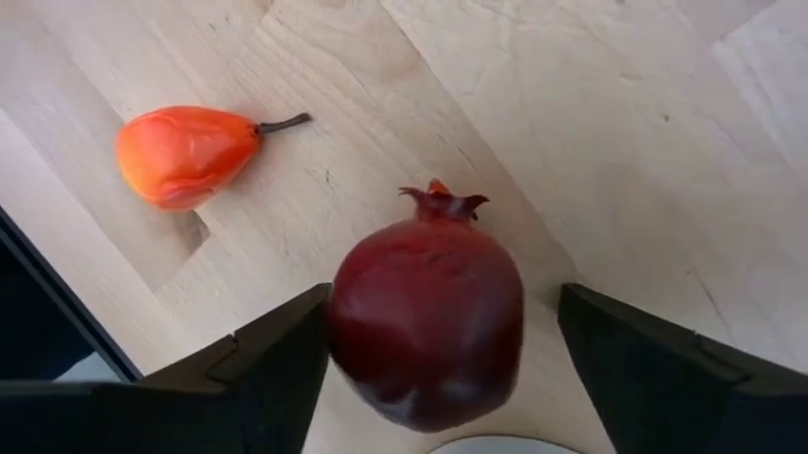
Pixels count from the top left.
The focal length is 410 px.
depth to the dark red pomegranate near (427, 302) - 7.9 centimetres
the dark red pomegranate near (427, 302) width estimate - 4.4 centimetres
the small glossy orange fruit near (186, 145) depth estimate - 10.3 centimetres
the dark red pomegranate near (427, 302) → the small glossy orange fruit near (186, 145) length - 7.4 centimetres
